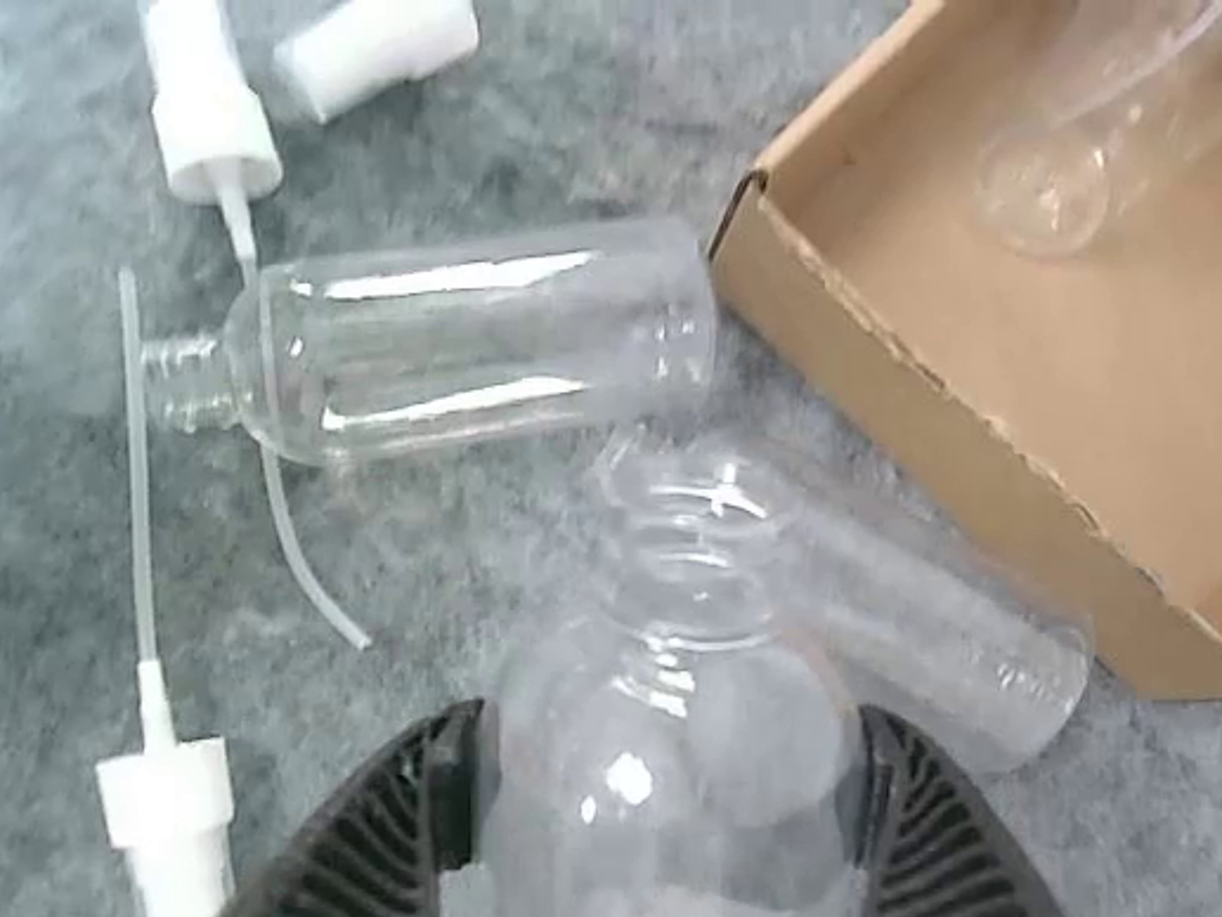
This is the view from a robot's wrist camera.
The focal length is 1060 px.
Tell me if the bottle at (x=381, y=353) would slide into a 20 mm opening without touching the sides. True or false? False
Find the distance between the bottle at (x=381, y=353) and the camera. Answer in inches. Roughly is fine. I'd say 9 in.
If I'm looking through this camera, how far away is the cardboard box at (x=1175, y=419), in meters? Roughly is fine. The cardboard box at (x=1175, y=419) sits about 0.29 m away.
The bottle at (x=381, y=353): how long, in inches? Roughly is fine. About 5 in, I think.
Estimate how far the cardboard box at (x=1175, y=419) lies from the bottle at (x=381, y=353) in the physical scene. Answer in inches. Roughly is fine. About 8 in, straight-line.
